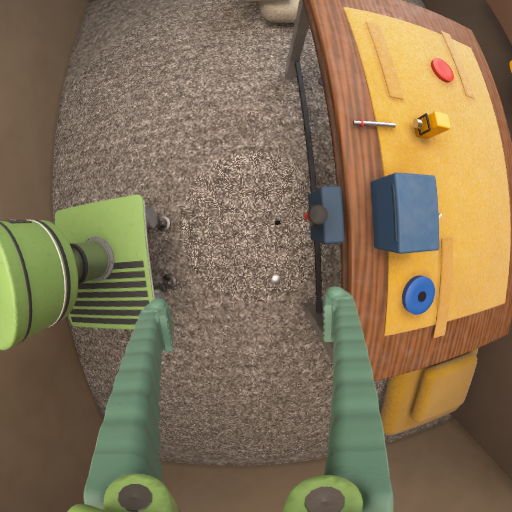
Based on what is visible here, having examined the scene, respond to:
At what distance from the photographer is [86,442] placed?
1310 millimetres

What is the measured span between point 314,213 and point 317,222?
19mm

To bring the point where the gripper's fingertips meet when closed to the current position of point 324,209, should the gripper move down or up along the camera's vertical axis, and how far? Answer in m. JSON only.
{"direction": "up", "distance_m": 0.145}

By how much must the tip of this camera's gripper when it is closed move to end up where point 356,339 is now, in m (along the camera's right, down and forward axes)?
(0.065, -0.007, -0.099)

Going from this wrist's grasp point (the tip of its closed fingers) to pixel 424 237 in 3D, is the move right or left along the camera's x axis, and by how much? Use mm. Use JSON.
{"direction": "right", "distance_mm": 434}

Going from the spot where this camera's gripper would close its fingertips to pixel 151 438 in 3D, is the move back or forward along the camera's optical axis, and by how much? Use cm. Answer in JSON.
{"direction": "back", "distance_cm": 15.3}

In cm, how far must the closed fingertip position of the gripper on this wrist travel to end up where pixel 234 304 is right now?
131.0

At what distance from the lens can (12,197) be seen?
39.77 inches

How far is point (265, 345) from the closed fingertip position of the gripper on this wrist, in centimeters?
141.7

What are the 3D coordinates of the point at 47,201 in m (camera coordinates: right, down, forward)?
(-1.532, -0.400, 1.360)

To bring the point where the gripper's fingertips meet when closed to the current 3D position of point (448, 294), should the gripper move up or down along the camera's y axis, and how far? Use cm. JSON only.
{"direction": "down", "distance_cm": 8.1}

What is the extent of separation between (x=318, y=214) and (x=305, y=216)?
0.099 metres

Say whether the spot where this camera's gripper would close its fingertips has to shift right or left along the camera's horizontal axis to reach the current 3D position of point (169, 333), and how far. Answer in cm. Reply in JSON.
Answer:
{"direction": "left", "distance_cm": 6.3}

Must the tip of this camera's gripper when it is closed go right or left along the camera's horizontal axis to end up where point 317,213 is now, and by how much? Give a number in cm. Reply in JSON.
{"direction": "right", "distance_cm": 12.8}

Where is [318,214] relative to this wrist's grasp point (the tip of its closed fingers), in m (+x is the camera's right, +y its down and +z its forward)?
(0.130, -0.135, 0.245)

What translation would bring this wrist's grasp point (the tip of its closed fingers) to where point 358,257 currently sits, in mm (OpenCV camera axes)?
(307, -50, 462)

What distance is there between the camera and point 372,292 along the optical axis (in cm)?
70.2

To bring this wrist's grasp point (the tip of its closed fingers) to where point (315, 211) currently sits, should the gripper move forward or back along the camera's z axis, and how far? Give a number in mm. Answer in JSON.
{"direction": "forward", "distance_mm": 245}

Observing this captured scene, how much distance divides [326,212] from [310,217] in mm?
34

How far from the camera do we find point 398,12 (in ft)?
1.856
